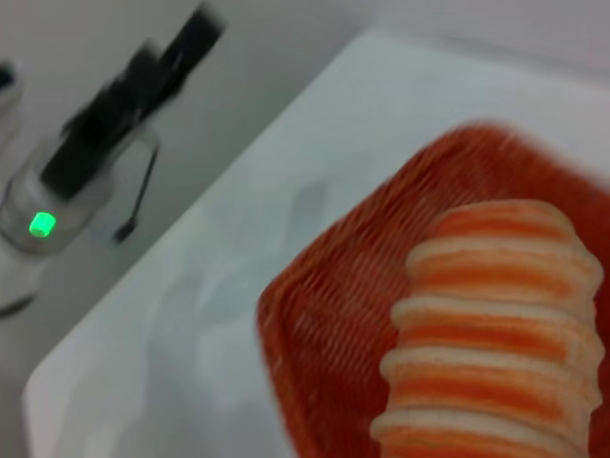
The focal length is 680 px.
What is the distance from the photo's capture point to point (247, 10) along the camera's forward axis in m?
0.904

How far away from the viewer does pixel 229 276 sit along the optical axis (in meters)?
0.643

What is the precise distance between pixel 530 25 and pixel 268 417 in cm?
34.5

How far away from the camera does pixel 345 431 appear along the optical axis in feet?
1.300

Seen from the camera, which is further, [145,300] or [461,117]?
[145,300]

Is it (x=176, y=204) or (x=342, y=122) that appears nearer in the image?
(x=342, y=122)

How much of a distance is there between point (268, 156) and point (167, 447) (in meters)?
0.323

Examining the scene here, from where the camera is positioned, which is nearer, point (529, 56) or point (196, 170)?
point (529, 56)

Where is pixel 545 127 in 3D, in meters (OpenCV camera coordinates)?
(0.173, -0.073, 0.492)

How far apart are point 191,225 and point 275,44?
32.4 cm

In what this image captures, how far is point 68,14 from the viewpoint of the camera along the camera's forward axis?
805 millimetres

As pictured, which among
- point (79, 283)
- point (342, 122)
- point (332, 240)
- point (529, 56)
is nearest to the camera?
point (332, 240)

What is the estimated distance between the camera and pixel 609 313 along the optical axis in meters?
0.355

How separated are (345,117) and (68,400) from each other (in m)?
0.400

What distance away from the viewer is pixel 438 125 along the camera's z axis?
1.889 feet

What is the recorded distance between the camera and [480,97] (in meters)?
0.562

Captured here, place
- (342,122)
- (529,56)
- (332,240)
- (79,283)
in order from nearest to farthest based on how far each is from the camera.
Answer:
(332,240)
(529,56)
(342,122)
(79,283)

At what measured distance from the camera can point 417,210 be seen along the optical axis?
0.431 meters

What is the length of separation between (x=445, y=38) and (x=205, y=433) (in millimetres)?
403

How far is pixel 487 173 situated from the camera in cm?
40.3

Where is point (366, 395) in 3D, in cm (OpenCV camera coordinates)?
(3.8, 10.4, 42.2)

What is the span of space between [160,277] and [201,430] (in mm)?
226

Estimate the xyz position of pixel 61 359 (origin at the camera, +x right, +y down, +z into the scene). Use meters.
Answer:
(-0.270, 0.145, 0.756)
